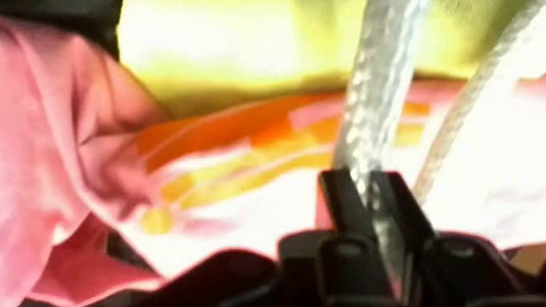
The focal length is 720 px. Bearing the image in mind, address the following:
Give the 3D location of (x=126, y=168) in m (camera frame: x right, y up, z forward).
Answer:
(-0.055, -0.005, 0.265)

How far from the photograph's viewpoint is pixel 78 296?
0.980 ft

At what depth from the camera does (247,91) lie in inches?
11.14

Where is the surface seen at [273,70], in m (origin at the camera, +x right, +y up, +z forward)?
(0.000, 0.032, 0.275)

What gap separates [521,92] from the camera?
270 mm

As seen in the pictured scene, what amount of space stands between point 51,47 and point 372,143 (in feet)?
0.508

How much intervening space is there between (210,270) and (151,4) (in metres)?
0.168

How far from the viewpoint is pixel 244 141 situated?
0.859ft

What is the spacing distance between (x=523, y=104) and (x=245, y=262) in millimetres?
179

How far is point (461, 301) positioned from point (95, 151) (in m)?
0.178

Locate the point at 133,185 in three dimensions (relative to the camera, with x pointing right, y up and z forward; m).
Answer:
(-0.051, -0.012, 0.262)

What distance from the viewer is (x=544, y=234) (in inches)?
12.99

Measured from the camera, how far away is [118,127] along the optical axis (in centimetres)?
27.7

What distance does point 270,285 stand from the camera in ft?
0.408

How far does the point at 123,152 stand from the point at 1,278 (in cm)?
6.2

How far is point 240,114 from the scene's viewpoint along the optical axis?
0.269 meters

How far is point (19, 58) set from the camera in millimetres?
261

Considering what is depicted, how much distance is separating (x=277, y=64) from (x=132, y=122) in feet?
0.202
